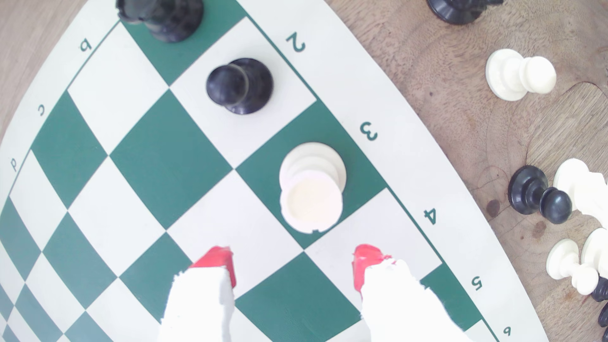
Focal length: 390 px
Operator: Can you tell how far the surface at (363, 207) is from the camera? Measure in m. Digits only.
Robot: 0.134
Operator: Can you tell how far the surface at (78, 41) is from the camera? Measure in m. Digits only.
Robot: 0.121
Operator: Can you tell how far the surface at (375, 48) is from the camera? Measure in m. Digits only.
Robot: 0.123
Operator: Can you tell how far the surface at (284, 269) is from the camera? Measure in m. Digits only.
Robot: 0.140
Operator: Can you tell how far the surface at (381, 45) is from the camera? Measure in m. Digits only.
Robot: 0.123
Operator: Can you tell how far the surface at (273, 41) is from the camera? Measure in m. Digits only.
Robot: 0.122
